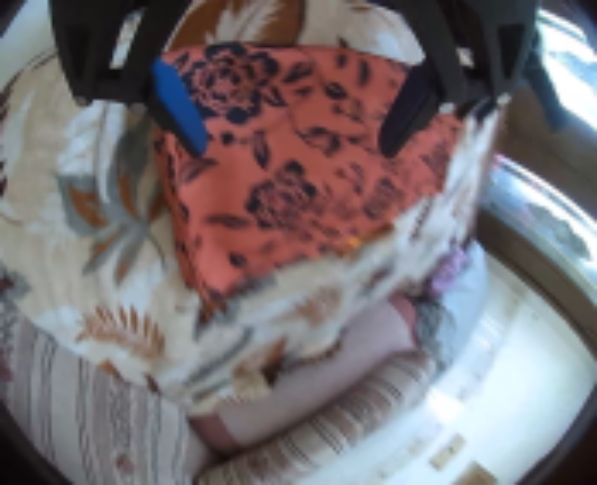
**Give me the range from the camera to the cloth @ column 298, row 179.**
Maybe 21.3 cm.

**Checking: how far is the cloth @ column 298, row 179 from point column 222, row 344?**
It comes to 29.9 cm.

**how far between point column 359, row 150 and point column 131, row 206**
My estimate is 23.4 cm.

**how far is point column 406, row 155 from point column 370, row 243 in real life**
~17.2 cm

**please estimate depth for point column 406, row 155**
Approximately 29.1 cm.

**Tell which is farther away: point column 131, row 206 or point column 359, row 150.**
That would be point column 359, row 150.

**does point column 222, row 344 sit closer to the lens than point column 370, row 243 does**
Yes.

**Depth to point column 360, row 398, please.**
42.4 cm or so.

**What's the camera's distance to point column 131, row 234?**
17.2 cm from the camera.

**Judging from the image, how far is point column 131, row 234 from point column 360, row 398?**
About 58.1 cm, straight-line.

